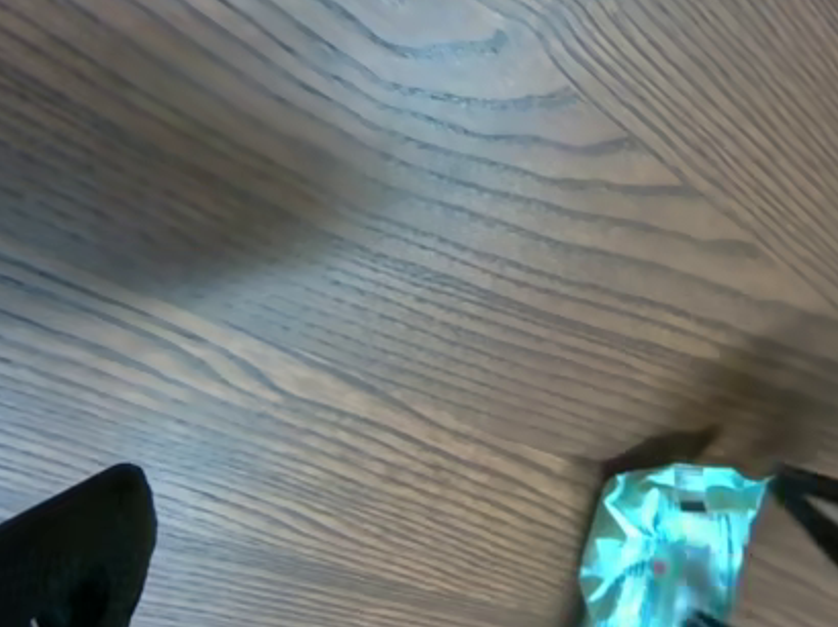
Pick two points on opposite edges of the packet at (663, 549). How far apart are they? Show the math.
Physical size ~ 6.7 cm
Opposite edges: (583, 549), (745, 549)
Size in the image = 745 - 583 = 162 px
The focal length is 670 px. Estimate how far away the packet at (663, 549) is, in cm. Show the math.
Depth = focal length * physical size / size in the image = 670 * 6.7 / 162 = 27.7 cm
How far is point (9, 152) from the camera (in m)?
0.165
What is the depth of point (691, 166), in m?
0.252
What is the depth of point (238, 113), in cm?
18.3
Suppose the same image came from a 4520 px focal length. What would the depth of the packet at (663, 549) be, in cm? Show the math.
Depth = focal length * physical size / size in the image = 4520 * 6.7 / 162 = 186.9 cm
